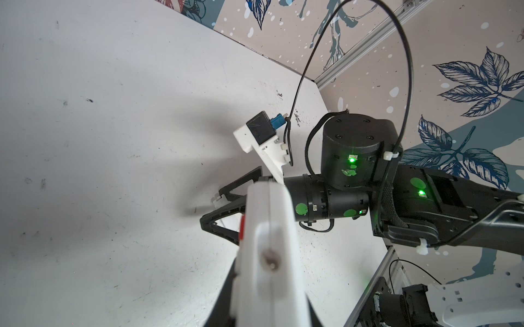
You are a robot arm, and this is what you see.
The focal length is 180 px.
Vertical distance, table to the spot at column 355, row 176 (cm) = 20.4
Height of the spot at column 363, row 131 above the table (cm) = 22.7
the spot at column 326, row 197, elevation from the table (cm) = 15.8
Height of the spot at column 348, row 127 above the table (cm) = 21.8
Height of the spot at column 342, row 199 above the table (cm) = 17.2
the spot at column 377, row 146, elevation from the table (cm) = 23.3
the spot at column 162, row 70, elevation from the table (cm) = 0.0
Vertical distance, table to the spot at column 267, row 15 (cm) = 8.4
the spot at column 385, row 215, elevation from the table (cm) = 20.4
